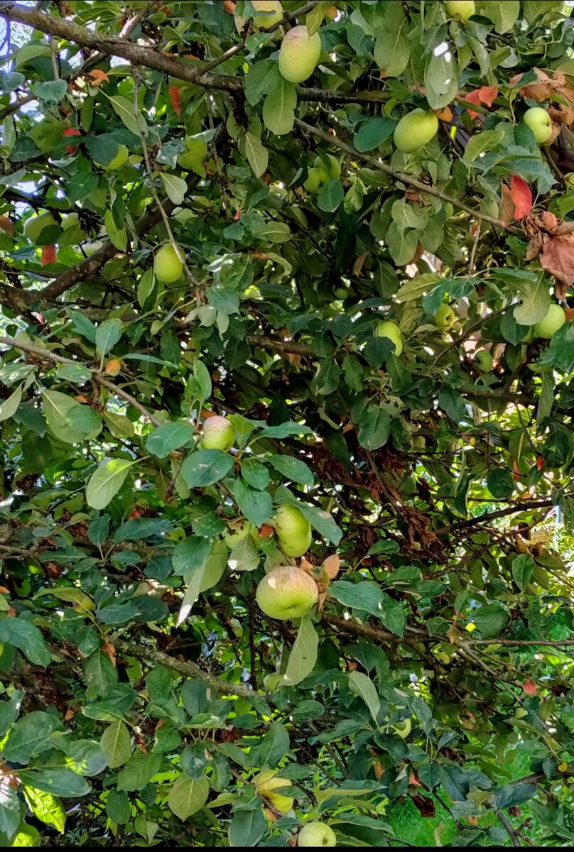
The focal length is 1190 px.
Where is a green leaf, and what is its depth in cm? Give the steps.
Location: (302, 653)
Edges: (293, 685), (311, 621)
Apparent size = √((311 - 293)² + (685 - 621)²) = 66 px
Actual size ≈ 7.7 cm
Distance from the camera = focal length × actual size / apparent size = 1190 × 7.7 / 66 = 138.8 cm
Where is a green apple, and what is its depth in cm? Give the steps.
Location: (287, 593)
Edges: (255, 598), (317, 588)
Apparent size = √((317 - 255)² + (598 - 588)²) = 63 px
Actual size ≈ 6.9 cm
Distance from the camera = focal length × actual size / apparent size = 1190 × 6.9 / 63 = 130.3 cm
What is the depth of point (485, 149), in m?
1.523
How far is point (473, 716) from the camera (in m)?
2.038
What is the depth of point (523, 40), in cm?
161.9
